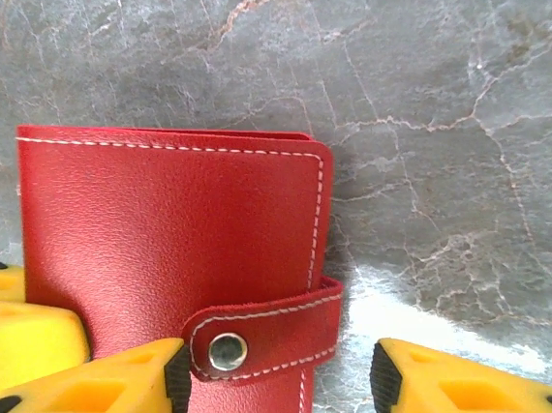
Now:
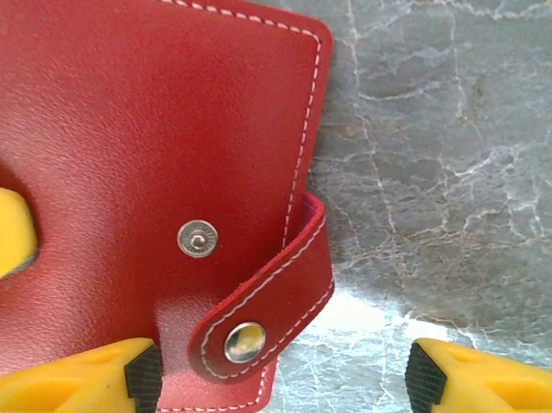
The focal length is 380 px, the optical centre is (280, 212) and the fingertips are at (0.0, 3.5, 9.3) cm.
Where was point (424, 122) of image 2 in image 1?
[386, 217]
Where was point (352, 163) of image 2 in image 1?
[332, 253]
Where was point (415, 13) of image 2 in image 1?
[364, 130]
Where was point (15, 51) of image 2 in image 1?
[68, 204]
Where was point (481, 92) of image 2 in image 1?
[430, 190]
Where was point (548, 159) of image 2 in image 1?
[501, 244]
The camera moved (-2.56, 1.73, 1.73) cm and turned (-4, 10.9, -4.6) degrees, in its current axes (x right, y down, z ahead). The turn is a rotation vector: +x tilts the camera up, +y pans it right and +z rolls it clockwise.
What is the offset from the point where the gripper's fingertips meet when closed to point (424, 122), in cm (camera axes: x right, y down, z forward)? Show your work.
Same point in image 1: (386, 217)
Lens distortion: small
Corrected for the turn = (386, 217) rotated by (4, -10.9, 4.6) degrees = (312, 196)
Disparity in x = 312 − 424 = -112 px
Pixels from centre = 312 − 280 = 32 px
Depth = (focal length × move right − pixels from centre × move ahead) / disparity = (380 × (-2.56) − 32 × 1.73) / (-112) = (-972.8 − 55.36) / (-112) = -1028.16 / (-112) = 9.2 cm
Right of the camera = (x − centre x) × depth / focal length = (424 − 280) × 9.2 / 380 = 3.5 cm
Down from the camera = (y − centre y) × depth / focal length = (122 − 212) × 9.2 / 380 = -2.2 cm
Offset = (right, down, depth) − fingertips = (3.5, -2.2, 9.2) − (0.0, 3.5, 9.3) = (3.5, -5.7, -0.1) cm
Between the fingers? no
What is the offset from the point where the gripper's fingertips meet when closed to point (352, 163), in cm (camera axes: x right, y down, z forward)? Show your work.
Same point in image 1: (332, 253)
Lens distortion: small
Corrected for the turn = (332, 253) rotated by (4, -10.9, 4.6) degrees = (257, 227)
Disparity in x = 257 − 352 = -95 px
Pixels from centre = 257 − 280 = -23 px
Depth = (focal length × move right − pixels from centre × move ahead) / disparity = (380 × (-2.56) − (-23) × 1.73) / (-95) = (-972.8 − (-39.79)) / (-95) = -933.01 / (-95) = 9.8 cm
Right of the camera = (x − centre x) × depth / focal length = (352 − 280) × 9.8 / 380 = 1.9 cm
Down from the camera = (y − centre y) × depth / focal length = (163 − 212) × 9.8 / 380 = -1.3 cm
Offset = (right, down, depth) − fingertips = (1.9, -1.3, 9.8) − (0.0, 3.5, 9.3) = (1.9, -4.8, 0.5) cm
Between the fingers? no
